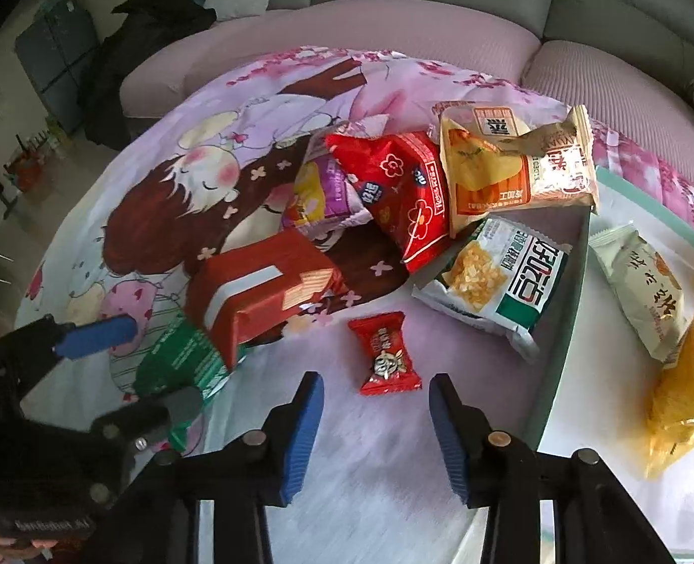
Question: Is the spot at (319,511) more than 70 mm from where the picture was taken? Return a boolean.
Answer: true

Question: Is the orange pack at pixel (513,170) more than 98 mm from where the picture was taken? Return a boolean.
Answer: true

Question: Is the bright red pack at pixel (408,195) more than 65 mm from where the picture was taken? Return a boolean.
Answer: true

Question: Is the white-green pack at pixel (503,281) more than 280 mm from where the picture was taken? Return a boolean.
Answer: false

Question: Is the small red candy pack at pixel (386,354) more than 84 mm from where the picture was taken? Return a boolean.
Answer: true

Question: Is the spot at (495,234) more than 200 mm from where the picture was taken? Return a boolean.
Answer: false

Question: What distance is the spot at (367,559) from the camera at in millimetres?
Answer: 98

Question: How far off is the spot at (259,452) from whoever took this picture in millimetres?
Answer: 71

